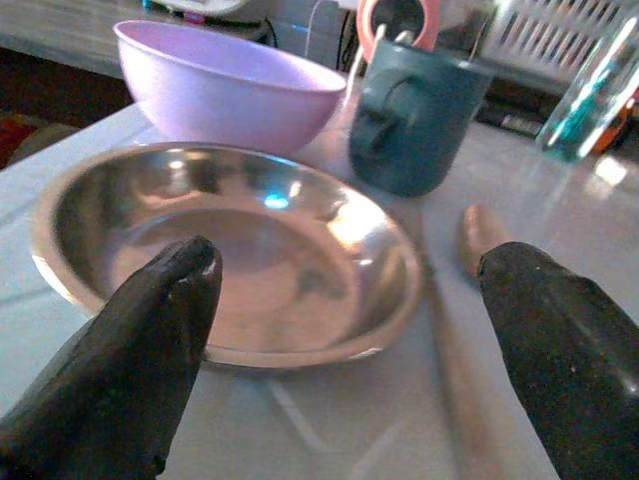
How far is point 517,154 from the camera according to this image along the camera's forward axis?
18.97 inches

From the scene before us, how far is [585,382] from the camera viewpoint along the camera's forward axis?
0.063 meters

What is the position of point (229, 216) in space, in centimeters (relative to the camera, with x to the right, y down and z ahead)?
(-4.5, -0.9, 19.9)

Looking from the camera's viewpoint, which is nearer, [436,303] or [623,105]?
[436,303]

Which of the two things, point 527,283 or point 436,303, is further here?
point 436,303

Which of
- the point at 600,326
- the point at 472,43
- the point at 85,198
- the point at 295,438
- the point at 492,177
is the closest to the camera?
the point at 600,326

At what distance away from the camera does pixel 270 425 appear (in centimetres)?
11.5

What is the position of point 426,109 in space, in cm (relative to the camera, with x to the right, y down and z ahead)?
(6.1, -7.3, 23.4)

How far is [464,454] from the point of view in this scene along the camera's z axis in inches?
4.81

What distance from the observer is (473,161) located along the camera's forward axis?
1.345 feet

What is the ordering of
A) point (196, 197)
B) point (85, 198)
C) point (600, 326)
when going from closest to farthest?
point (600, 326)
point (85, 198)
point (196, 197)

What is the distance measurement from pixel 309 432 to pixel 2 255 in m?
0.123

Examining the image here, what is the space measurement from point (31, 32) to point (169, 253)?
482 mm

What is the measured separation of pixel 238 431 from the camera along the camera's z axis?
110 millimetres

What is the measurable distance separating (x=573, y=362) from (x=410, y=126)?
19.6 centimetres

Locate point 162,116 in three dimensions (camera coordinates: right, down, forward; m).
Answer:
(-0.085, -0.064, 0.217)

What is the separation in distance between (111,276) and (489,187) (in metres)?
0.313

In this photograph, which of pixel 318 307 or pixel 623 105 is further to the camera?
pixel 623 105

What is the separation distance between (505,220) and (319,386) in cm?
22.3

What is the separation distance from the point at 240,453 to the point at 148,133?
0.223 m

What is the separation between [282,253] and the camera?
189 mm

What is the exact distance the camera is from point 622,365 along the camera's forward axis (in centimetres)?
5.7

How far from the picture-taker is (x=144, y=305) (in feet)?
0.217
